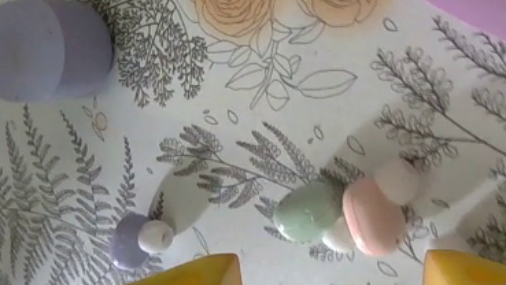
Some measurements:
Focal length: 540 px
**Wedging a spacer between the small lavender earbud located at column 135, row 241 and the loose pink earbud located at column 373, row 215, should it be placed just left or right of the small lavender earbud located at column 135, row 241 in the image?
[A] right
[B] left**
[A]

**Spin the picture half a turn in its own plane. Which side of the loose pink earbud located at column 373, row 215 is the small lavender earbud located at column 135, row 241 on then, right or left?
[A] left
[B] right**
[B]

